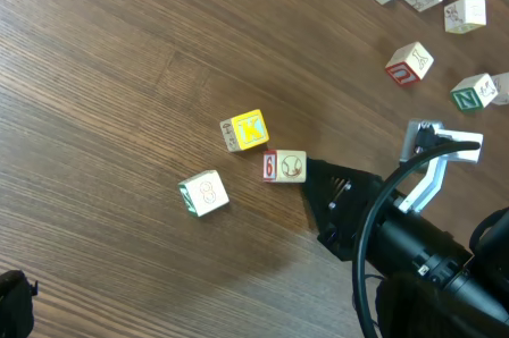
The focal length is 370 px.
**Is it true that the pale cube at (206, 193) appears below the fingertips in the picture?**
Nope.

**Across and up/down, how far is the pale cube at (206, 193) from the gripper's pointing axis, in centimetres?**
In gripper coordinates, pointing the fingers straight at the pale cube at (206, 193) calls for a shift of 0.4 centimetres to the left and 8.7 centimetres down.

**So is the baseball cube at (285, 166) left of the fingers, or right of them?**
Confirmed: right.

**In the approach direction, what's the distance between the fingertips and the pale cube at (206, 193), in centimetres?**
Around 19.3 centimetres to go.

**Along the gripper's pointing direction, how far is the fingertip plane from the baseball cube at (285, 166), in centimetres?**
It's 22.7 centimetres.

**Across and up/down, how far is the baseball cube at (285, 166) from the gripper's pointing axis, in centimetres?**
Shift 6.7 centimetres to the right and 7.9 centimetres down.

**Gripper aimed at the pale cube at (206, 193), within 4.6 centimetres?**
nope

